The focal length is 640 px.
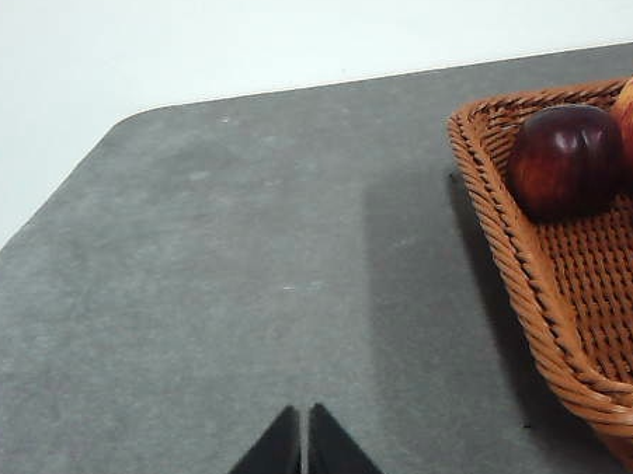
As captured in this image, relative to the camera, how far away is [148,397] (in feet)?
1.022

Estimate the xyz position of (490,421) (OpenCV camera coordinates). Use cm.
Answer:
(7.4, 7.8, 26.8)

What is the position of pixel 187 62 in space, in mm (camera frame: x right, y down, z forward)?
(-143, -194, 719)

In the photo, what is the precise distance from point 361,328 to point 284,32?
458 mm

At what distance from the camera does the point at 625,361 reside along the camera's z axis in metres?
0.273

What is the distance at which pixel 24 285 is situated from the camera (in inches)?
16.87

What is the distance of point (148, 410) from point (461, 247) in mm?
206

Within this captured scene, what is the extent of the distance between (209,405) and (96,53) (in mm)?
543

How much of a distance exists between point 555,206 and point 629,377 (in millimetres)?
122

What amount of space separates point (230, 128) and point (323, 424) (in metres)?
0.583

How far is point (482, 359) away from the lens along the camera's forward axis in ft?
0.989

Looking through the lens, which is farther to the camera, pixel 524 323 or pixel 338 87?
pixel 338 87

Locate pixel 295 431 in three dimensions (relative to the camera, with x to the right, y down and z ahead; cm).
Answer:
(-0.4, 3.4, 10.9)

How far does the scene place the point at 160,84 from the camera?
73.0 cm

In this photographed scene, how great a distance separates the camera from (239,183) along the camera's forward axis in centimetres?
52.9

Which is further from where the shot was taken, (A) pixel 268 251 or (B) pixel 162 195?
(B) pixel 162 195

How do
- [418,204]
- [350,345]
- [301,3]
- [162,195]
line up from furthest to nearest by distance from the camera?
[301,3], [162,195], [418,204], [350,345]

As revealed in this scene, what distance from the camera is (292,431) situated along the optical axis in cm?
10.8

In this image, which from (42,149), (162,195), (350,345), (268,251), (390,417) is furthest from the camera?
(42,149)

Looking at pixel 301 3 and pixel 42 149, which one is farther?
pixel 42 149

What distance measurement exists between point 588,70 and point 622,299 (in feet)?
1.326

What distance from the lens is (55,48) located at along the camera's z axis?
2.358 ft

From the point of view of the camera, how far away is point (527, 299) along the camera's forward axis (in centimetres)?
24.0
